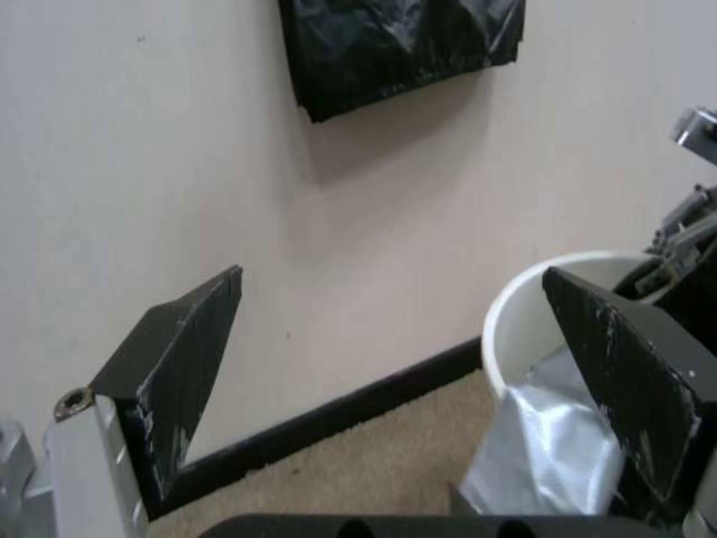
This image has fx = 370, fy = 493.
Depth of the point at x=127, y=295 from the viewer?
468 millimetres.
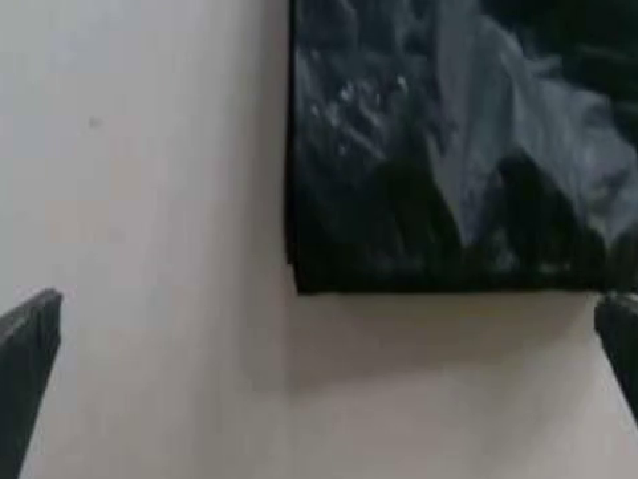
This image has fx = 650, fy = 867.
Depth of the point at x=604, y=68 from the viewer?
510 millimetres.
